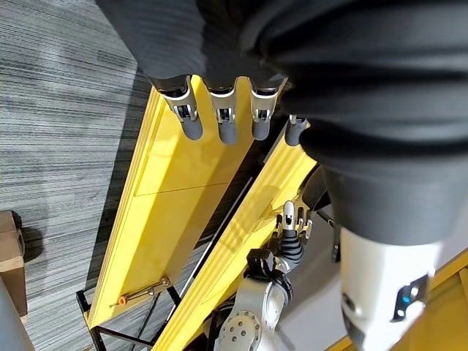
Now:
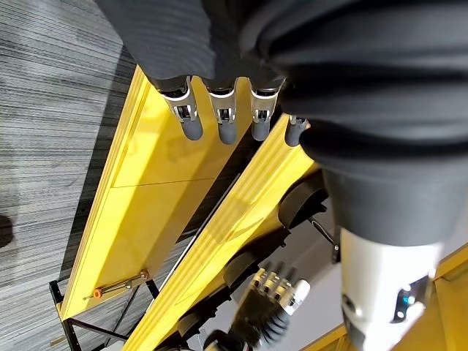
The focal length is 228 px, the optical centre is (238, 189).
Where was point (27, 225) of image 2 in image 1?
[55, 237]
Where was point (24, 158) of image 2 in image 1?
[52, 173]
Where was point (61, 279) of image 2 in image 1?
[87, 289]
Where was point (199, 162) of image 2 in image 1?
[214, 168]
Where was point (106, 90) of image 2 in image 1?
[125, 105]
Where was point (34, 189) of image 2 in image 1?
[61, 201]
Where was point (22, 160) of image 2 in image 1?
[50, 175]
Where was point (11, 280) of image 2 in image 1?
[41, 291]
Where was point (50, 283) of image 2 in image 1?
[77, 292]
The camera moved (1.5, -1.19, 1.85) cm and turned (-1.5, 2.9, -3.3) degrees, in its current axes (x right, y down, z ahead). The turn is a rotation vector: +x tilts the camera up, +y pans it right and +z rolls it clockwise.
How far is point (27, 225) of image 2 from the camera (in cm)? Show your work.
Same point in image 1: (55, 237)
Lens distortion: small
Corrected for the turn = (55, 237) rotated by (1.5, -2.9, 3.3) degrees = (34, 221)
Shift in x = 34 - 27 = 7 px, too small to triangulate
Depth by eye ≈ 85.4 cm
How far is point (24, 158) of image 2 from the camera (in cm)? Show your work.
Same point in image 1: (52, 173)
Lens distortion: small
Corrected for the turn = (52, 173) rotated by (1.5, -2.9, 3.3) degrees = (33, 155)
Shift in x = 33 - 24 = 9 px, too small to triangulate
Depth by eye ≈ 68.8 cm
